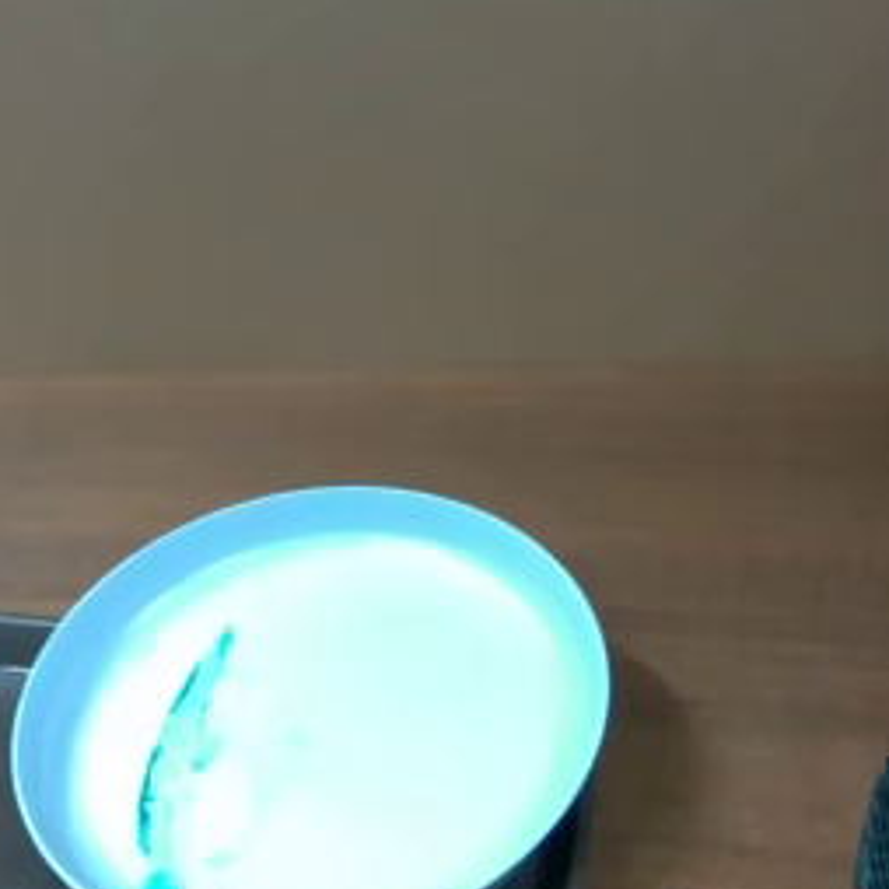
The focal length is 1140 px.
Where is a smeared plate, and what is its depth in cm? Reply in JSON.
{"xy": [313, 708], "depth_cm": 36.4}
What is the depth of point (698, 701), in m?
0.369
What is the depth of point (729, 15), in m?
0.519
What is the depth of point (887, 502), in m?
0.460
